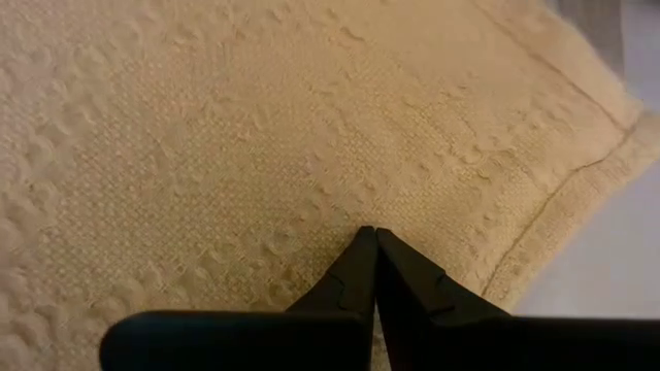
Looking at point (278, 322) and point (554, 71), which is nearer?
point (278, 322)

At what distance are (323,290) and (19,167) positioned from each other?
8.7 centimetres

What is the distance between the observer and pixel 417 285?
66mm

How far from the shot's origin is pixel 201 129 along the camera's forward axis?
0.330 ft

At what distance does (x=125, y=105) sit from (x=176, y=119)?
0.014m

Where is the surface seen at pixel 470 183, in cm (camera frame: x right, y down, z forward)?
(4.9, -0.2, 11.8)

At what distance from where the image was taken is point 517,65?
0.135 m

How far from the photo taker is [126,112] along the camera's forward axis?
0.314 feet

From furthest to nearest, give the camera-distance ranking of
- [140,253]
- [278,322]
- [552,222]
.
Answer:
[552,222] → [140,253] → [278,322]

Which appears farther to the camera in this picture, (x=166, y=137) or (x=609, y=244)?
(x=609, y=244)

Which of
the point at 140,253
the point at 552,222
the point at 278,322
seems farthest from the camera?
the point at 552,222

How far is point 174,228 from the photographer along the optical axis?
94 mm

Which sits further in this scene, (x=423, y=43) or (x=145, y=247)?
(x=423, y=43)

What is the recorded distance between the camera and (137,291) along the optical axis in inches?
3.50

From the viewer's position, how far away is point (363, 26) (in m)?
0.121

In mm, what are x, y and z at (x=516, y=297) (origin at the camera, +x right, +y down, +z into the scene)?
(63, 37, 114)

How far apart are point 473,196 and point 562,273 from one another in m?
0.045

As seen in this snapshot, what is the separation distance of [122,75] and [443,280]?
10.3cm

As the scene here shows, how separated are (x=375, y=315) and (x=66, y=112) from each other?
0.339 ft

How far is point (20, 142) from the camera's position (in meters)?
0.087

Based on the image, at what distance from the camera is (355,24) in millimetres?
120

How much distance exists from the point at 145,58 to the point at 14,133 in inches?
1.54

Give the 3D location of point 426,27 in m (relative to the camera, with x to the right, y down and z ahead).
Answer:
(0.036, -0.062, 0.127)
